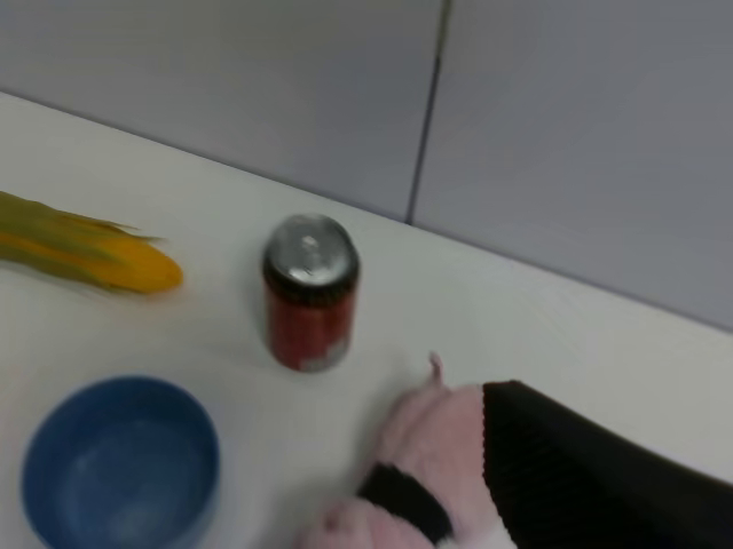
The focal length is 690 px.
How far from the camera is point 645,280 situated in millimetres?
512

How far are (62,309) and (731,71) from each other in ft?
1.51

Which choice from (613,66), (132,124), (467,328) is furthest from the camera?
(132,124)

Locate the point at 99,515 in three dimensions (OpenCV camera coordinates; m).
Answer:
(-0.159, 0.142, 0.419)

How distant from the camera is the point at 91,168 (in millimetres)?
593

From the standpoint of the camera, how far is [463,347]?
0.50m

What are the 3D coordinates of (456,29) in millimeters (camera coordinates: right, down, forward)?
(57, -154, 427)

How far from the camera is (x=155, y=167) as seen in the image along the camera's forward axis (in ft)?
1.95

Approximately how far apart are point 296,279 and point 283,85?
0.651ft

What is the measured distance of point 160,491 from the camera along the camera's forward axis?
0.43 m

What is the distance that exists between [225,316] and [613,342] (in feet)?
0.93

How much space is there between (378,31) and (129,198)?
0.834 feet

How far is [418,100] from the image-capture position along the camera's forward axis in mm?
481

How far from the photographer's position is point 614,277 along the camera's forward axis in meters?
0.52

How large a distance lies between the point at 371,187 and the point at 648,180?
0.708 feet

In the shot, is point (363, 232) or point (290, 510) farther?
point (363, 232)

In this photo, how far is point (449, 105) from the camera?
47.2 centimetres

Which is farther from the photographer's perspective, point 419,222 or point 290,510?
point 419,222

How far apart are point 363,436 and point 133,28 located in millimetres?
357

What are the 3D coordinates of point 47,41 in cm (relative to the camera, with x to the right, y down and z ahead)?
(-27.2, -20.5, 60.1)

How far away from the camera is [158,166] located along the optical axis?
595 millimetres

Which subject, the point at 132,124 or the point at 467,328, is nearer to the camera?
the point at 467,328

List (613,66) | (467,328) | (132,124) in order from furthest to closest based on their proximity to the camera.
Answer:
(132,124)
(467,328)
(613,66)
